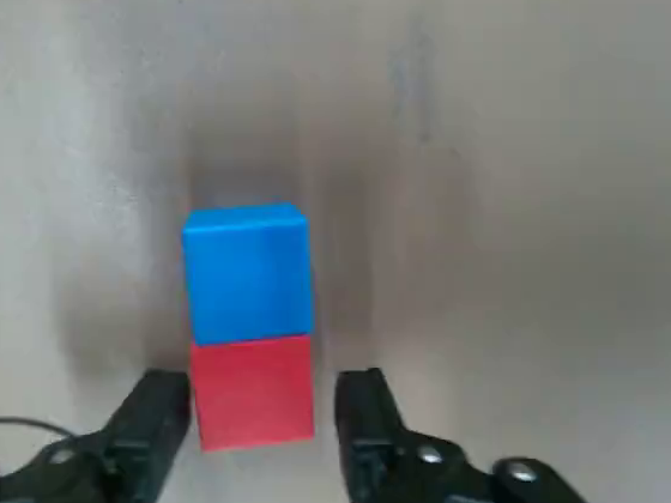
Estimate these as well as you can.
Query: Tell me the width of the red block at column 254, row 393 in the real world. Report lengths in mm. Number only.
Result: 35
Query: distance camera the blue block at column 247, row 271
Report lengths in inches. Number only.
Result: 5.0
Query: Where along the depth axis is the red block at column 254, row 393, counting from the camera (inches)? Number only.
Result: 5.4
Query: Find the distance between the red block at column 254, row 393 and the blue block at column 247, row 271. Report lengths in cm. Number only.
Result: 3.8
